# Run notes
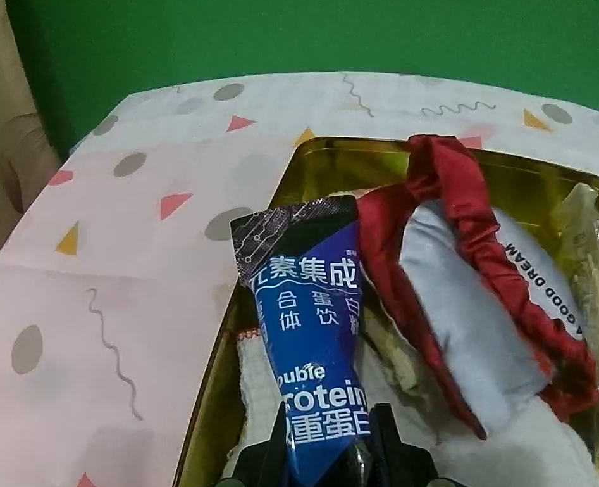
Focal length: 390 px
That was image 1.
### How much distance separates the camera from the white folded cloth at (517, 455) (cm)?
8.4 cm

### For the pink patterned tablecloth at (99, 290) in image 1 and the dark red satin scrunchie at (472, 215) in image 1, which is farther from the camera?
The pink patterned tablecloth

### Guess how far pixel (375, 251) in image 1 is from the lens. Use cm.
13.5 cm

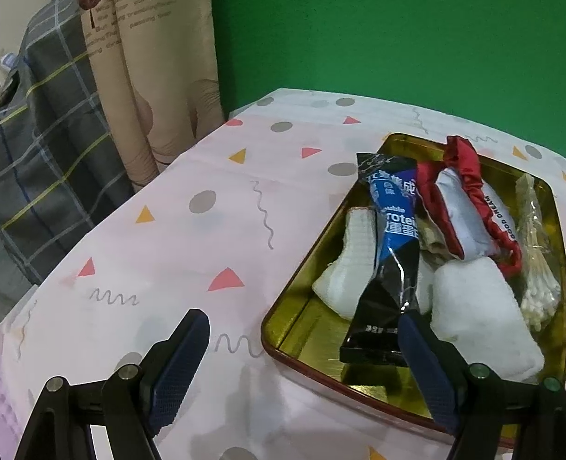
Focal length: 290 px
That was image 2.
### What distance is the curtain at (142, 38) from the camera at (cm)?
30.2 cm

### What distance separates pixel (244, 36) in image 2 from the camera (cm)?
48.9 cm

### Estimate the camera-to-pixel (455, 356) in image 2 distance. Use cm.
7.2 cm

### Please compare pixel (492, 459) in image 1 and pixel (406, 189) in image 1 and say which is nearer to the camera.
Pixel (492, 459) in image 1

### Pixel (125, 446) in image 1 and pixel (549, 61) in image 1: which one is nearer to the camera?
Pixel (125, 446) in image 1

